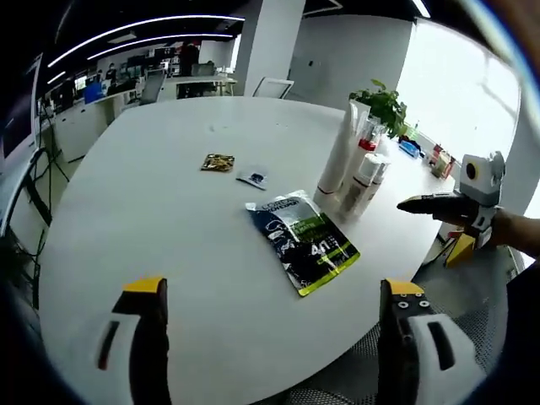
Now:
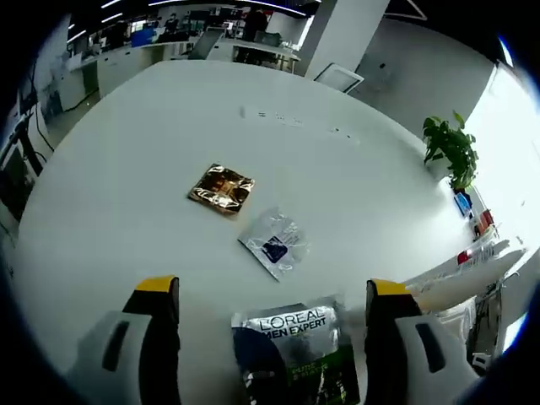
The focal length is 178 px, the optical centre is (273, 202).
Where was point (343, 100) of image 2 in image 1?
[280, 104]
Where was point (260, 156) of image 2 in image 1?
[233, 146]
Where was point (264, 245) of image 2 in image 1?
[251, 177]
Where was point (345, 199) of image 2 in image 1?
[291, 155]
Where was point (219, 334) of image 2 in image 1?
[241, 217]
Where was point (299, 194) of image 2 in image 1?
[262, 157]
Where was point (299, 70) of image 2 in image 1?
[237, 91]
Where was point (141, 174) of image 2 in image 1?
[166, 167]
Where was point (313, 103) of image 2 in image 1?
[256, 112]
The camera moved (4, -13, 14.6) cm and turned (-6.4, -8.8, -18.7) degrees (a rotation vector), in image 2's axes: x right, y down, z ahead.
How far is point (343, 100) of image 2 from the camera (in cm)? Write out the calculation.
Same point in image 1: (280, 104)
Lens distortion: too large to triangulate
Depth ≈ 68.2 cm
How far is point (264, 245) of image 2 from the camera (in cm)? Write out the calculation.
Same point in image 1: (251, 177)
Lens distortion: small
With the camera's turn undone = (251, 177) rotated by (6.4, 8.8, 18.7) degrees = (290, 155)
Disparity in y = 155 - 245 = -90 px
Pixels from centre = 155 - 202 = -47 px
Depth = (focal length * move down - pixels from centre * move ahead) / disparity = (178 * (-13) - (-47) * 14.6) / (-90) = (-2314 - (-686.2)) / (-90) = -1627.8 / (-90) = 18.1 cm
